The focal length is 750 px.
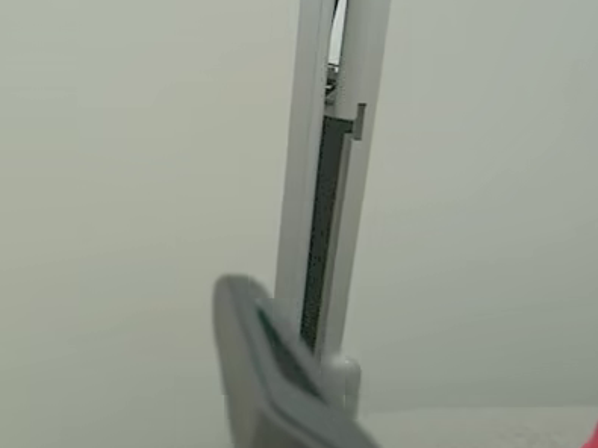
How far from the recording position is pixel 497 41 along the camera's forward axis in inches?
28.81

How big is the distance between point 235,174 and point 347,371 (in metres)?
0.238

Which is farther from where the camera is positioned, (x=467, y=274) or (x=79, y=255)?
(x=467, y=274)

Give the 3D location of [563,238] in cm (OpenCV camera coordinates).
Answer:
(24.5, 1.6, 81.3)

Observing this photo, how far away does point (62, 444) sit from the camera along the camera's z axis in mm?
758

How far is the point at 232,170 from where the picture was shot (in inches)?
27.97

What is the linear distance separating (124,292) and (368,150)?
266 mm

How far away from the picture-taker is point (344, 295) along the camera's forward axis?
0.783 m

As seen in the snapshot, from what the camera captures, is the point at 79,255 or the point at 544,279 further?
the point at 544,279

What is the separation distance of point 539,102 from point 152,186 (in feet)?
1.169

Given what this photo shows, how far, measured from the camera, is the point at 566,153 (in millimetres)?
782

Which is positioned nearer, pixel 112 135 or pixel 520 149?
pixel 112 135

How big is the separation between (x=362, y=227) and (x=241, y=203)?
121 mm

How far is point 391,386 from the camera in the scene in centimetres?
83.2

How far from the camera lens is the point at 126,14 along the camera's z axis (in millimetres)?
641

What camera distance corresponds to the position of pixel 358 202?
75.1 centimetres

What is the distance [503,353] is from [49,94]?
0.532 metres

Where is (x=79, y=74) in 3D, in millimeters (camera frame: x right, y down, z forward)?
(-192, -135, 645)

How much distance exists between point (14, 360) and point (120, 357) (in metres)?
0.110

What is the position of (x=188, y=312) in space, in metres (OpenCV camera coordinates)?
(-0.109, 0.089, 0.746)

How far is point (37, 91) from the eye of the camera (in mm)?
639
